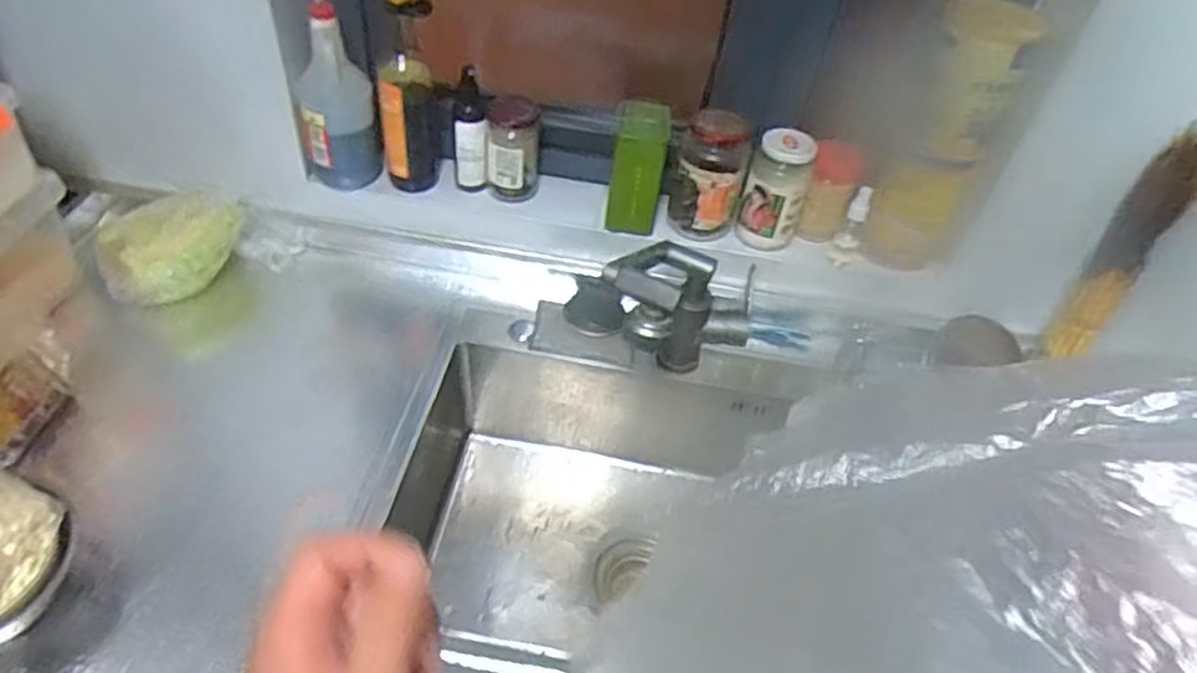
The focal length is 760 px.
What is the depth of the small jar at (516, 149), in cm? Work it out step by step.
Edge pixels: (514, 96), (512, 202)
Actual span: about 13.6 cm
Span in the image = sqrt((514 - 512)^2 + (202 - 96)^2) = 106 px
Depth = focal length * actual span / span in the image = 760 * 13.6 / 106 = 97.5 cm
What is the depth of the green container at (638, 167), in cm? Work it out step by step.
Edge pixels: (648, 101), (628, 234)
Actual span: about 16.7 cm
Span in the image = sqrt((648 - 628)^2 + (234 - 101)^2) = 134 px
Depth = focal length * actual span / span in the image = 760 * 16.7 / 134 = 94.7 cm
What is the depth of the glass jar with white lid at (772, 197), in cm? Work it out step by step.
Edge pixels: (794, 128), (759, 250)
Actual span: about 15.7 cm
Span in the image = sqrt((794 - 759)^2 + (250 - 128)^2) = 127 px
Depth = focal length * actual span / span in the image = 760 * 15.7 / 127 = 94.0 cm
